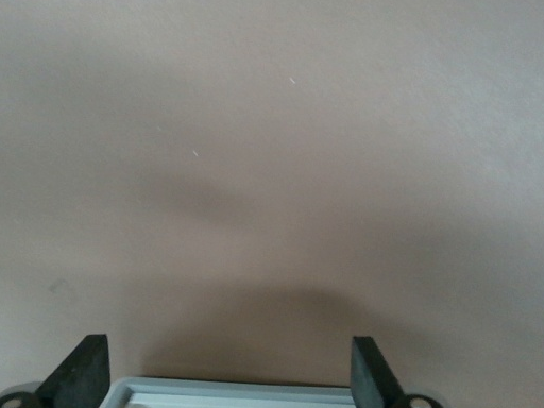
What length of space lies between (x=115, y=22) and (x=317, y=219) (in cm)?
22.0

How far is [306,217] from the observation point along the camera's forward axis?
1.121 ft

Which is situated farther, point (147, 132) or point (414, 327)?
point (414, 327)

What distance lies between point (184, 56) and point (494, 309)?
33.0 centimetres

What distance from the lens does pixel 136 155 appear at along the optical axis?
33.4cm

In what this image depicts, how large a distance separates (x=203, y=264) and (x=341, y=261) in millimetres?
118

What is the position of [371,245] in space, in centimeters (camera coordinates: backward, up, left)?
(-34.6, -3.5, -8.2)

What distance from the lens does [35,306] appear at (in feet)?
1.231

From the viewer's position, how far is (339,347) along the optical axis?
1.219 ft

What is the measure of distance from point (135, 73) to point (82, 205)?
121 mm

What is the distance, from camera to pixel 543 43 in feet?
0.985

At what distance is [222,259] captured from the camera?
1.163 ft

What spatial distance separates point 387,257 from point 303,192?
0.090 meters

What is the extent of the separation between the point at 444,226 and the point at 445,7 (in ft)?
0.541

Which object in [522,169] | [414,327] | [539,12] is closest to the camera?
[539,12]

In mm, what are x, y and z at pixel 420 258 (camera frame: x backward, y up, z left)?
(-347, -46, -123)

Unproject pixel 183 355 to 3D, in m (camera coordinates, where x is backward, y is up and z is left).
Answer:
(-0.381, -0.142, 0.083)

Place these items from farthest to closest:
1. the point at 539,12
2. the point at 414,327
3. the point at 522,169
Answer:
the point at 414,327, the point at 522,169, the point at 539,12

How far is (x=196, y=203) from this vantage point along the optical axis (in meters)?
0.343

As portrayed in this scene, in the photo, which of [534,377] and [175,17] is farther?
[534,377]

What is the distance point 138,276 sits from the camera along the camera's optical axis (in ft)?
1.189

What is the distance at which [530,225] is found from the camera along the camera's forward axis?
336 millimetres

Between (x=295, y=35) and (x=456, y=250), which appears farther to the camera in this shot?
(x=456, y=250)
